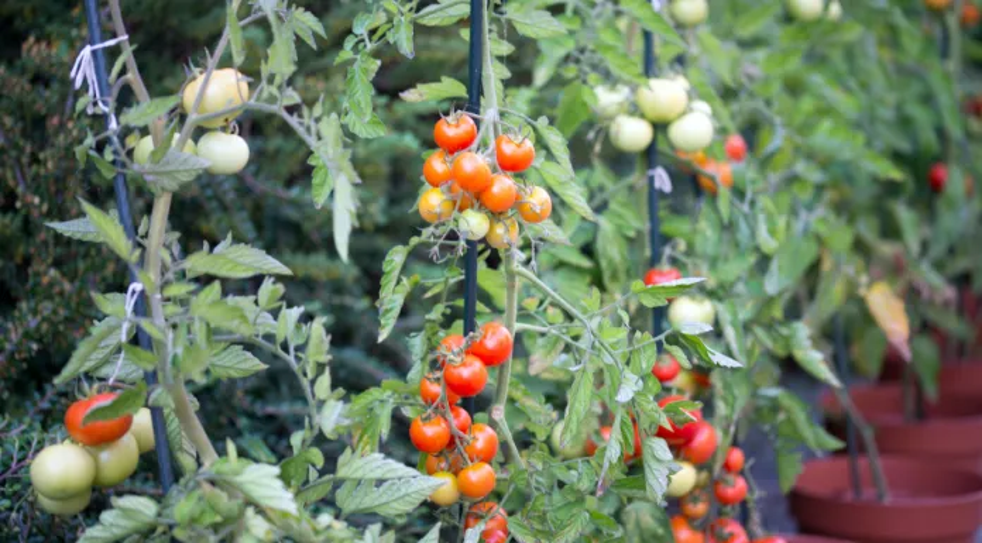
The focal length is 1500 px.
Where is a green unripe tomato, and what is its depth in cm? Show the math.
Position in the image: (62, 471)
Endpoints: (31, 476), (95, 466)
Size in pixels = √((95 - 31)² + (476 - 466)²) = 65 px
Physical size ≈ 5.2 cm
Depth = focal length × physical size / size in pixels = 1500 × 5.2 / 65 = 120.0 cm
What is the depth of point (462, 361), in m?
1.296
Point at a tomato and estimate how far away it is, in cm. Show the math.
Position in the image: (98, 426)
Endpoints: (65, 428), (131, 416)
Size in pixels = √((131 - 65)² + (428 - 416)²) = 67 px
Physical size ≈ 5.4 cm
Depth = focal length × physical size / size in pixels = 1500 × 5.4 / 67 = 120.9 cm
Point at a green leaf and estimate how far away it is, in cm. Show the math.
Position in the image: (436, 90)
Endpoints: (399, 95), (466, 88)
Size in pixels = √((466 - 399)² + (95 - 88)²) = 67 px
Physical size ≈ 6.2 cm
Depth = focal length × physical size / size in pixels = 1500 × 6.2 / 67 = 138.8 cm
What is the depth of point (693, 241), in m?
1.793
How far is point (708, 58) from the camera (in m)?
1.936
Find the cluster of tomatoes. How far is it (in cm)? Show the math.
Position in the image: (457, 429)
Endpoints: (463, 336), (469, 525)
Size in pixels = √((469 - 463)² + (525 - 336)²) = 189 px
Physical size ≈ 16.6 cm
Depth = focal length × physical size / size in pixels = 1500 × 16.6 / 189 = 131.7 cm
